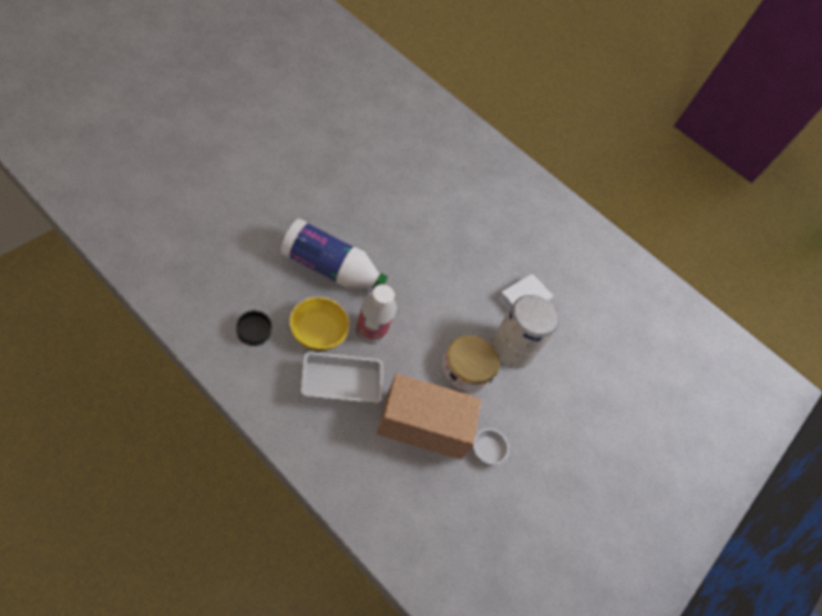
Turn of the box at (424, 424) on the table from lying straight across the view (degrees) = 12
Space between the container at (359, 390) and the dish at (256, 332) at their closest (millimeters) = 65
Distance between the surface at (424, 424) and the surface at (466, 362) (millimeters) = 142
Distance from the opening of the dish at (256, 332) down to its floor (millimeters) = 14
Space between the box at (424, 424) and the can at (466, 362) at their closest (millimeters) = 37
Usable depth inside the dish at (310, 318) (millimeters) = 25
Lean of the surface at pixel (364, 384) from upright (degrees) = 90
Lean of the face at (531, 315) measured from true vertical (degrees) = 90
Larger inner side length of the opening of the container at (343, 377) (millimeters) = 109
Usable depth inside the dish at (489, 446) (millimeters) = 14
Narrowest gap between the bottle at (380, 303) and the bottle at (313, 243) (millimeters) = 29
